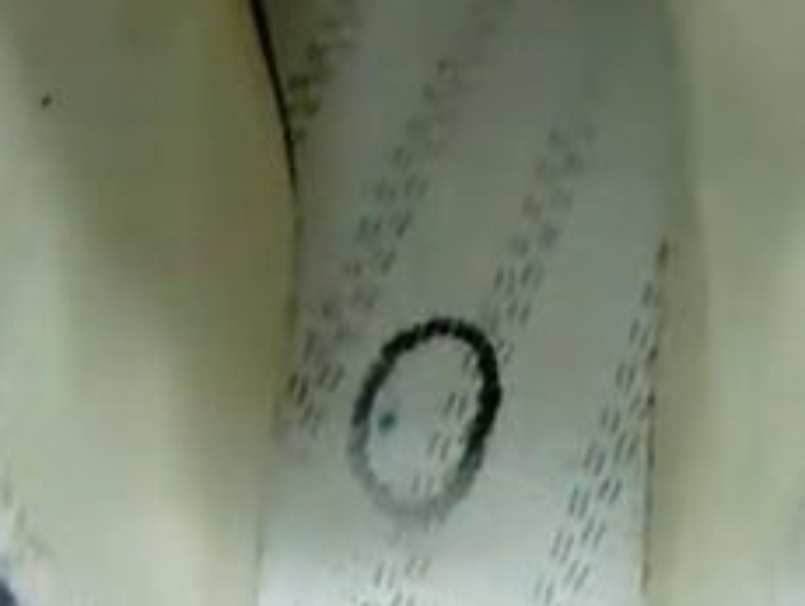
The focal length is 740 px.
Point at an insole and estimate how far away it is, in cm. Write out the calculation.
Position in the image: (470, 15)
Endpoints: (297, 339), (657, 341)
Size in the image = √((657 - 297)² + (341 - 339)²) = 360 px
Real size ≈ 6.0 cm
Distance = focal length × real size / size in the image = 740 × 6.0 / 360 = 12.3 cm
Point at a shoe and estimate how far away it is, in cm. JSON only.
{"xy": [414, 138], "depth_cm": 12.4}
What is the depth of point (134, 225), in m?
0.081
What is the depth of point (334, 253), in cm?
12.2
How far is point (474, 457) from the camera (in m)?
0.118
